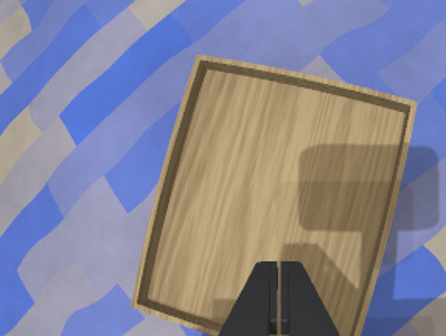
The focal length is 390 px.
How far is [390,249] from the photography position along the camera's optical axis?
15.2 cm

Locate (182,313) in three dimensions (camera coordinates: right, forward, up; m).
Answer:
(-0.020, 0.165, -0.065)

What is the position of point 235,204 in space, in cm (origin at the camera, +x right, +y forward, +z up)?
(0.5, 16.9, -1.6)

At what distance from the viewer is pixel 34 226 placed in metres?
0.20

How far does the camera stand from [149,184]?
18.4 cm

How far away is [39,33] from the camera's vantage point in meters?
0.22

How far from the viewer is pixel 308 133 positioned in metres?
0.17

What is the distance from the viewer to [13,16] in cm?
22.9

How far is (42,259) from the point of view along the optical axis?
0.20 m

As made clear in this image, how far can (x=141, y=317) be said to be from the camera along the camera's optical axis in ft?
0.58

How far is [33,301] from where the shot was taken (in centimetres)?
19.3
